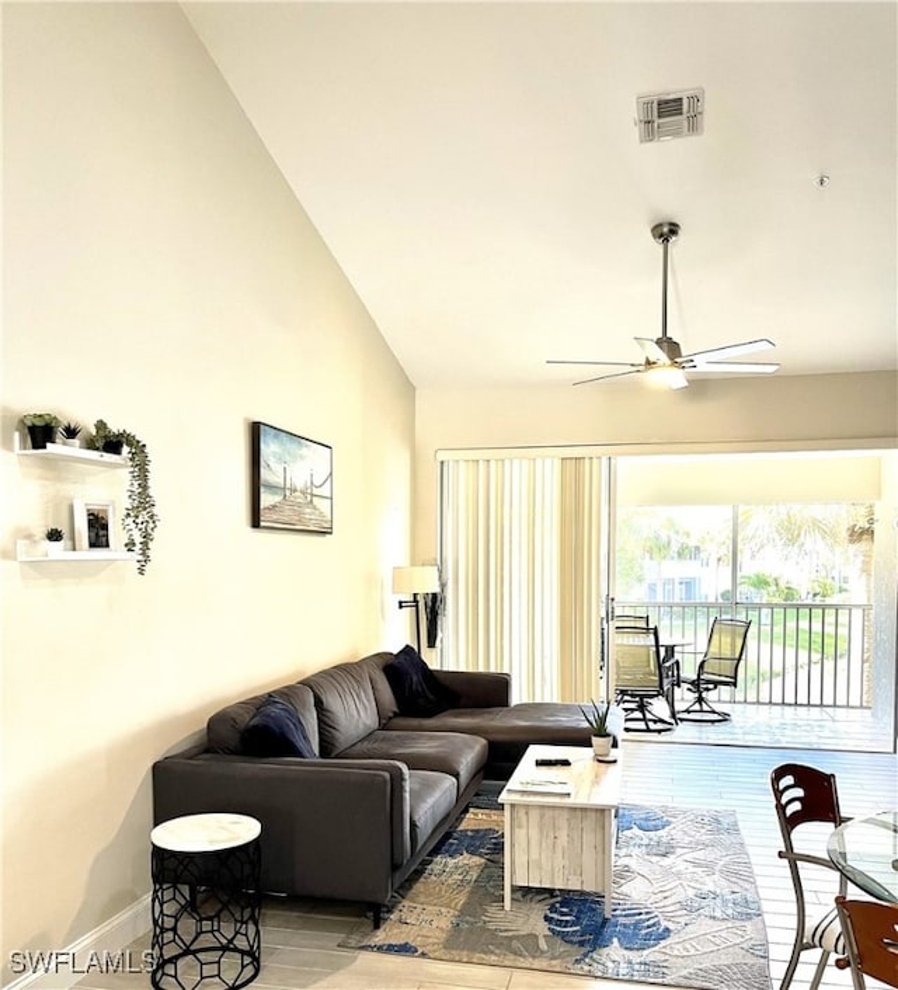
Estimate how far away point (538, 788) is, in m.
3.586
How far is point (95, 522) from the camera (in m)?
3.004
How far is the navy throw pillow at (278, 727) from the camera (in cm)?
349.8
